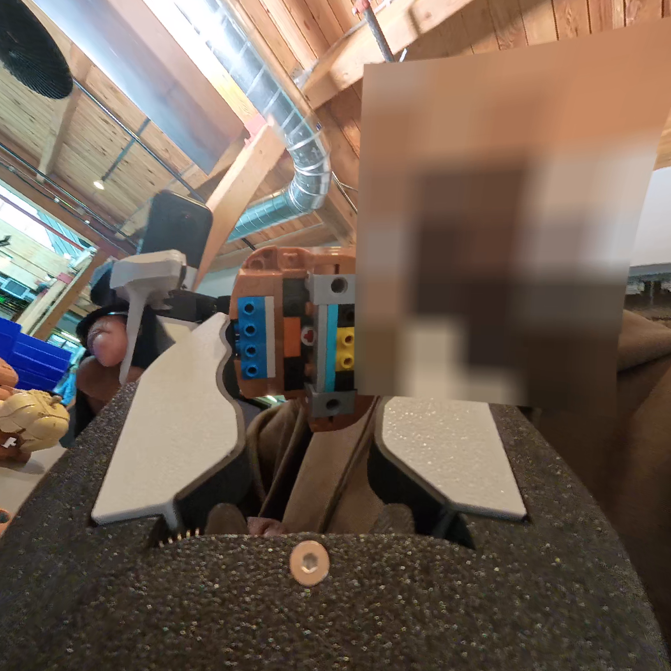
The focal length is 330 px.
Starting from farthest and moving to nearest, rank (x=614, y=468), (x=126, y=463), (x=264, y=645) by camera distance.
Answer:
1. (x=614, y=468)
2. (x=126, y=463)
3. (x=264, y=645)

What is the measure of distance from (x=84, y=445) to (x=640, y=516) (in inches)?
11.81

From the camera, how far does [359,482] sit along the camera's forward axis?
0.31 metres

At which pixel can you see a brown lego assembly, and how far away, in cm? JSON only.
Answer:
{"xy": [293, 336], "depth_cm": 12.5}

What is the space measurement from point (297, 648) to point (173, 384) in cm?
6.5

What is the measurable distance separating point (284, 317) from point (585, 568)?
0.10 metres

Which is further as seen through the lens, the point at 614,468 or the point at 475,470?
the point at 614,468

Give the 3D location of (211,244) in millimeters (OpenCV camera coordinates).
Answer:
(-749, -541, 1936)

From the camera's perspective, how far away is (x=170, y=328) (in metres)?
0.20

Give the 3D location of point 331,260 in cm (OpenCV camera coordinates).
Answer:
(-0.2, -2.6, 11.3)

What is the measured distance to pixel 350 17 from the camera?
2075 mm

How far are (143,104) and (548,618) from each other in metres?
2.59

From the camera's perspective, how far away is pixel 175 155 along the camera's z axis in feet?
11.88

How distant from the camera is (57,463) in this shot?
0.211 feet

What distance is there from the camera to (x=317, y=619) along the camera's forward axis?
0.04 meters

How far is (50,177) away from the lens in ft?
15.29

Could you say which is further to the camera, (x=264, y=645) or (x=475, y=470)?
(x=475, y=470)

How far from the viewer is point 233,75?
1.76m
